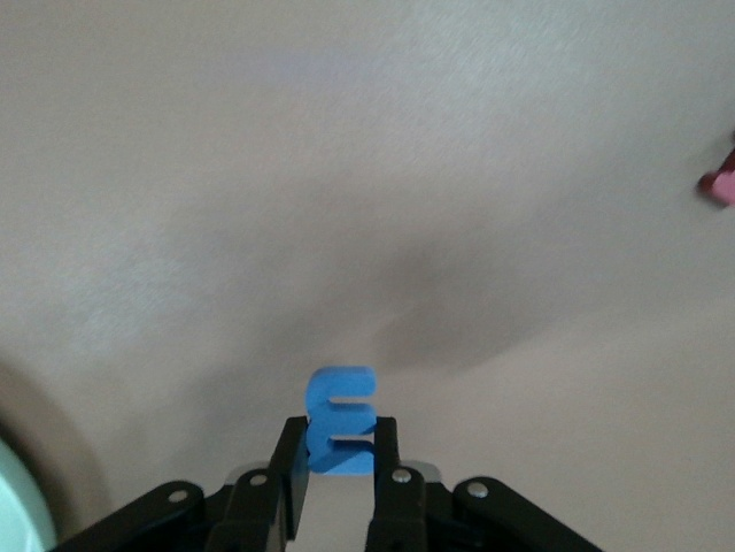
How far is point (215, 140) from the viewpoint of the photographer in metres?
0.179

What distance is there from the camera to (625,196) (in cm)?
17.8

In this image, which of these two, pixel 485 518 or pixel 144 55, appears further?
pixel 144 55

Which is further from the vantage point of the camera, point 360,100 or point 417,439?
point 417,439

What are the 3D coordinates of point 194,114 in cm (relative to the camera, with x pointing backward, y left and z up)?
(-17.6, 7.0, 6.5)

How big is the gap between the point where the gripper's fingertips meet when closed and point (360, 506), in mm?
82

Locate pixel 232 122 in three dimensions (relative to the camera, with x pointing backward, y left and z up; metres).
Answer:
(-0.177, 0.055, 0.062)

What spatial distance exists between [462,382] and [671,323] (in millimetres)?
94

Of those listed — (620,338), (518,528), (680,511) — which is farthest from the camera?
(680,511)

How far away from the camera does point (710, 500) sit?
0.704 feet

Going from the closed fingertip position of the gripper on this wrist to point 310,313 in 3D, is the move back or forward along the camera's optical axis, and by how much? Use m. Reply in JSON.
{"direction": "forward", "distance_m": 0.033}

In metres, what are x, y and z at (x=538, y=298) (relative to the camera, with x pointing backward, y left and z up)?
(-0.191, -0.072, -0.009)

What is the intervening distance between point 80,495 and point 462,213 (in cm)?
23.8

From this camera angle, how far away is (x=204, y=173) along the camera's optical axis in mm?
182

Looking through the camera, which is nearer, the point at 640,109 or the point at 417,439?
the point at 640,109

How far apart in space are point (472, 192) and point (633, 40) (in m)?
0.079

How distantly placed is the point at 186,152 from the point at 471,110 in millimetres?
115

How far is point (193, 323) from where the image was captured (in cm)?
20.0

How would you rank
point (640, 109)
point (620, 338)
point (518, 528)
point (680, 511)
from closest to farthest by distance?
point (518, 528), point (640, 109), point (620, 338), point (680, 511)

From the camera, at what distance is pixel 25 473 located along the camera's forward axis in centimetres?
21.9

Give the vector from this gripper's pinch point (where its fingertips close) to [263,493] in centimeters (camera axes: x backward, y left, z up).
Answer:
(5.4, 1.6, 0.6)

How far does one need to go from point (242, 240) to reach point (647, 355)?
18.5 centimetres

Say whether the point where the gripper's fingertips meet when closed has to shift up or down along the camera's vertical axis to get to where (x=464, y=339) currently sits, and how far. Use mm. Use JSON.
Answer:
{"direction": "up", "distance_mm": 32}

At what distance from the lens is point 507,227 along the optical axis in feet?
0.602

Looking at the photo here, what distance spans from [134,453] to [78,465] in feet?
0.103

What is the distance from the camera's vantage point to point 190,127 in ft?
0.583

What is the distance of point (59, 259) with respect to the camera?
0.195 meters
